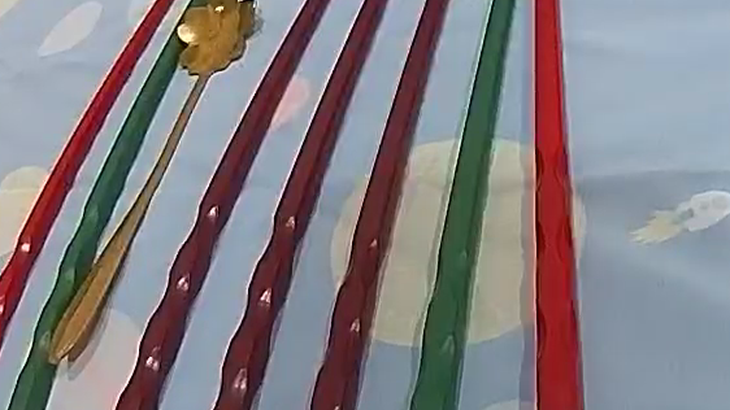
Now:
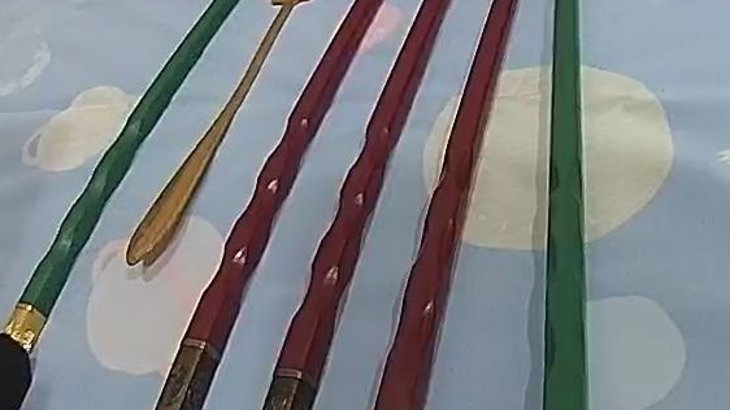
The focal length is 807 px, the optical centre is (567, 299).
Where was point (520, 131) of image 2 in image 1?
[428, 216]
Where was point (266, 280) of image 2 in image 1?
[180, 384]
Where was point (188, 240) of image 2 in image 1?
[110, 335]
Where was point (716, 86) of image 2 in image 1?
[631, 155]
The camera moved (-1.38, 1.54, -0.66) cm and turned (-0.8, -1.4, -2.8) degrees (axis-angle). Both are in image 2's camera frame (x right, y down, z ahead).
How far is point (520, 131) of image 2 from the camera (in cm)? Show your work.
Match in image 1: (428, 216)
Lens distortion: small
Without the rotation = (428, 216) rotated by (0.8, 1.4, 2.8) degrees = (452, 199)
Disparity in x = 452 - 520 = -68 px
Pixels from centre = 452 - 567 = -115 px
Depth = (focal length * move right - pixels from centre * move ahead) / disparity = (807 * (-1.38) - (-115) * (-0.66)) / (-68) = (-1113.66 - 75.9) / (-68) = -1189.56 / (-68) = 17.5 cm
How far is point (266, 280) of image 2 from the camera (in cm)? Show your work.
Match in image 1: (180, 384)
Lens distortion: too large to triangulate
Depth by eye ≈ 16.3 cm
